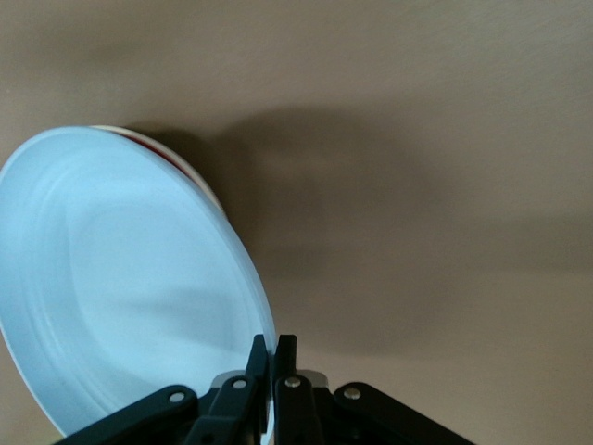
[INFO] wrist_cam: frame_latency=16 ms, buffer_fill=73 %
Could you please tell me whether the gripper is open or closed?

The gripper is nearly fully closed, with its jaws together at the rim of the pale blue dish.

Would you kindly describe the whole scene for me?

A round, pale blue dish is on the left side of the view, with the black gripper's fingers at its edge. Part of another object with a cream-coloured rim and a hint of red shows behind it. The rest of the view is a plain beige-brown surface with soft shadows.

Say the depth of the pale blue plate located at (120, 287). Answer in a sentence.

It's about 8.6 inches away.

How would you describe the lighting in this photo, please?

Dim and uneven, with soft shadows.

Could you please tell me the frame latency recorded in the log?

The recorded frame latency is 16 ms.

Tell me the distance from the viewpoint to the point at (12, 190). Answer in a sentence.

The depth is 7.9 inches.

